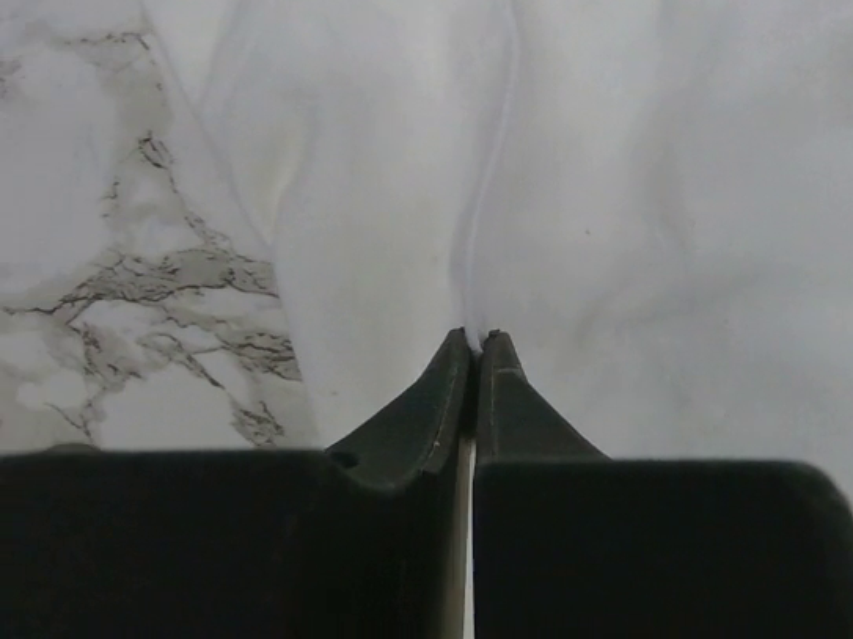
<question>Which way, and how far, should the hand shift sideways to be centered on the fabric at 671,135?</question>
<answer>Right by 6cm.</answer>
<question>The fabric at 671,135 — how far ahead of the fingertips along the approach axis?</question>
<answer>7cm.</answer>
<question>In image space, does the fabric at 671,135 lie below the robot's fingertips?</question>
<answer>No.</answer>
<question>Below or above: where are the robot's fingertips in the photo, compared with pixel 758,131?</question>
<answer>Below.</answer>
